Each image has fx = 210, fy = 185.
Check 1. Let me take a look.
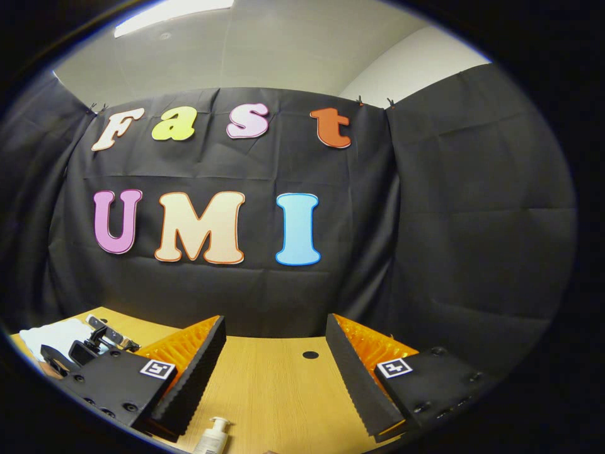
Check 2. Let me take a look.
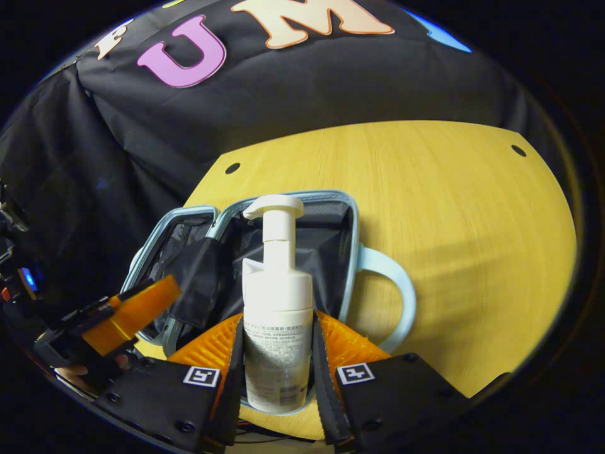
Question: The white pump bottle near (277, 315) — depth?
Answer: 0.106 m

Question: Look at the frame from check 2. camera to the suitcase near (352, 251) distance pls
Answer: 0.206 m

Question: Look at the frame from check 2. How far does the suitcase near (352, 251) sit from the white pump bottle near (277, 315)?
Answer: 0.124 m

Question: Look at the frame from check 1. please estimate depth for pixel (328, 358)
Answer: 0.519 m

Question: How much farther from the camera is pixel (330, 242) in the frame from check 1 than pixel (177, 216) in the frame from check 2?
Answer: 0.360 m

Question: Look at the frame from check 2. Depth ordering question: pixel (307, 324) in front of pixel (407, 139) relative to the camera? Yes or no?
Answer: yes

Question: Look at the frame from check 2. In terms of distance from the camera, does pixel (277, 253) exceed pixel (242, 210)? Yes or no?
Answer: no

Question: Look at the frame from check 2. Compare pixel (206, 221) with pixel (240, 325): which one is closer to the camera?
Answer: pixel (240, 325)

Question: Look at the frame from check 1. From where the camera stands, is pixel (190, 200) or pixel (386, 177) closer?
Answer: pixel (190, 200)

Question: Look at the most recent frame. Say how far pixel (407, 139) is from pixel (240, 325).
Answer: 0.520 m

